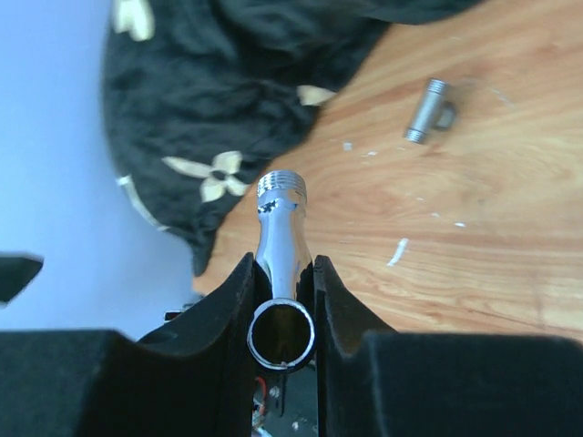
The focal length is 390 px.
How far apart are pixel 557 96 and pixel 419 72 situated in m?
0.127

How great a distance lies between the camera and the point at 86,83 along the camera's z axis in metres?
0.753

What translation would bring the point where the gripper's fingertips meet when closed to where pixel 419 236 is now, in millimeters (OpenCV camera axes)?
(116, -3, 201)

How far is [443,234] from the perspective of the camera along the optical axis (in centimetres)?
33.0

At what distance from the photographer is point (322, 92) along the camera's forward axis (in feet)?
1.419

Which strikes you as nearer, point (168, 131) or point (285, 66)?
point (285, 66)

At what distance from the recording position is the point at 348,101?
0.436 meters

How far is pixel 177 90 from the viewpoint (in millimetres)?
452

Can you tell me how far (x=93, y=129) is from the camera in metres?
0.762

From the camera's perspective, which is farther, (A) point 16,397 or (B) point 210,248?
(B) point 210,248

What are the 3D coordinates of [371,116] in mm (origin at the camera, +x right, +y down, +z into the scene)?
(84, -107, 406)

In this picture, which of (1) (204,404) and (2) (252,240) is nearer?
(1) (204,404)

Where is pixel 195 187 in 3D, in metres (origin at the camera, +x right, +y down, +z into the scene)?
(-0.153, -0.050, 0.633)

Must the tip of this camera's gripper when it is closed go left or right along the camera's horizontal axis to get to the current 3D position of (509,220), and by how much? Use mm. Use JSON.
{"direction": "right", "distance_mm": 162}

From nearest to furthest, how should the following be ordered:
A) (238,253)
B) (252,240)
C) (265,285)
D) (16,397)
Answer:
(16,397), (265,285), (252,240), (238,253)

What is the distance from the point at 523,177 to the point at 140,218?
717 mm

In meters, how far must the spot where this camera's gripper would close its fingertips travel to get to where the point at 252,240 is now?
0.466

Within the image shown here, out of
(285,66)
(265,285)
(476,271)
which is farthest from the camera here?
(285,66)

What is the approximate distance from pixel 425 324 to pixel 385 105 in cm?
21.5

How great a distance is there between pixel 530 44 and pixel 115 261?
0.761m

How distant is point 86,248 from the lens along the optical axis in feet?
2.483

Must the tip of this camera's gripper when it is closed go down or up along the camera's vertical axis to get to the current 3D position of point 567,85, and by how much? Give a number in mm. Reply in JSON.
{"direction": "up", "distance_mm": 108}

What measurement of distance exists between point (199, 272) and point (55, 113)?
0.395 metres

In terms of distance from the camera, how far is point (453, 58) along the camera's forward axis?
0.327 m

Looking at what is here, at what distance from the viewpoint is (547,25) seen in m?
0.265

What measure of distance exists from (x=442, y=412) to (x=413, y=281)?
0.342 m

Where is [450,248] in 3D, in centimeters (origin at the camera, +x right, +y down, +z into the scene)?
(13.3, 2.5, 32.3)
